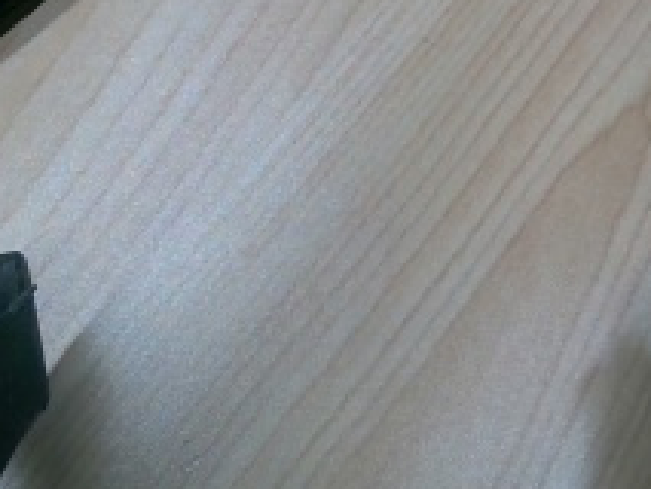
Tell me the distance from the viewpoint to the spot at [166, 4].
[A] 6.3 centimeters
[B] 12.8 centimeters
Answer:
[B] 12.8 centimeters
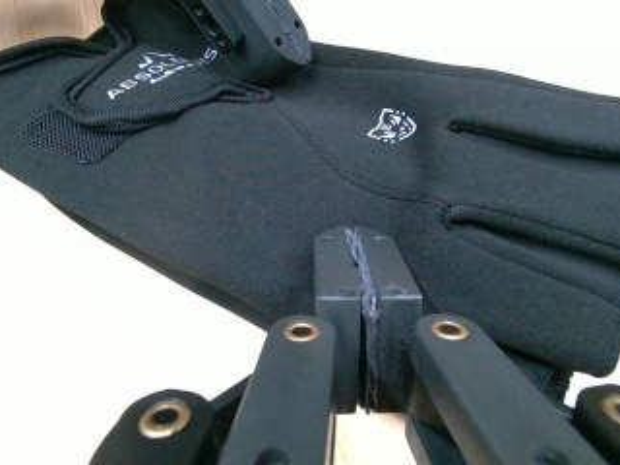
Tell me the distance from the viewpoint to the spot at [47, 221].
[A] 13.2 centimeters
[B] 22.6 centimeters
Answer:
[A] 13.2 centimeters
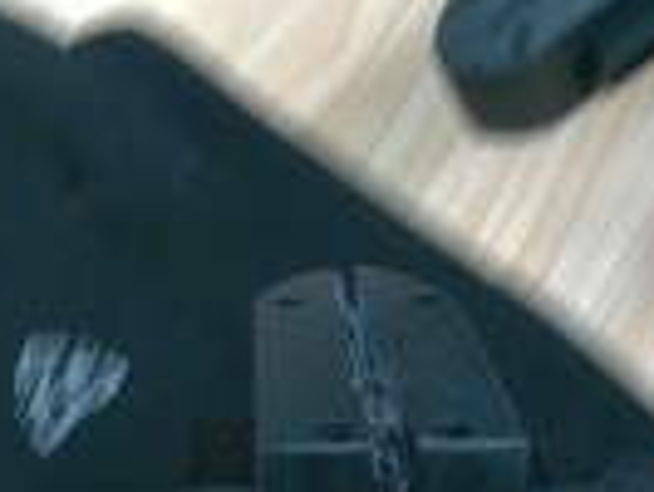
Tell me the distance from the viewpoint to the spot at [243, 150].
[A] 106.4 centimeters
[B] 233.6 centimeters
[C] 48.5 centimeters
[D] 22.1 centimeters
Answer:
[D] 22.1 centimeters
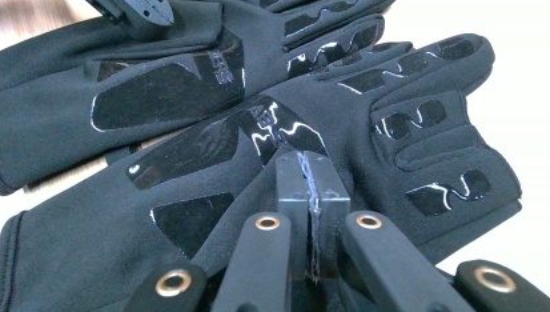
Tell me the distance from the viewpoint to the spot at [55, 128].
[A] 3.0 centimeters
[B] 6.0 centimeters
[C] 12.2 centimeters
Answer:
[C] 12.2 centimeters
